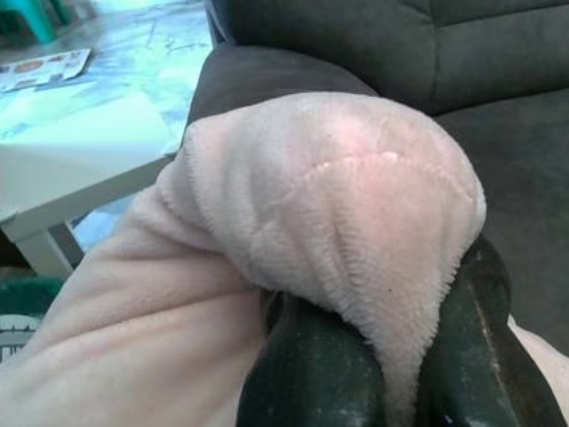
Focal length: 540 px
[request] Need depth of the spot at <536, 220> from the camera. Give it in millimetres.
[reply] 545
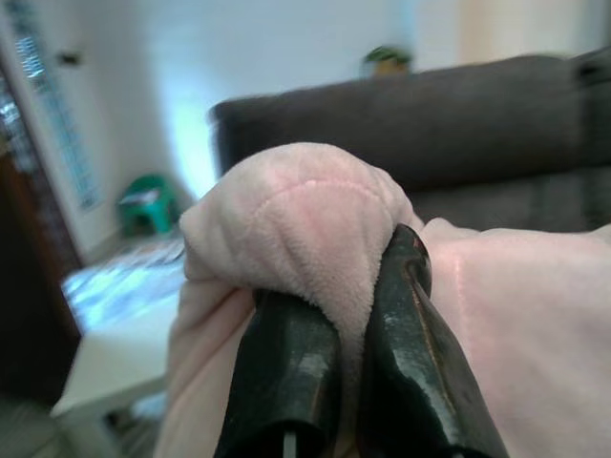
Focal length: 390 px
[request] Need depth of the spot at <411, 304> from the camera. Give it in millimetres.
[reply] 60
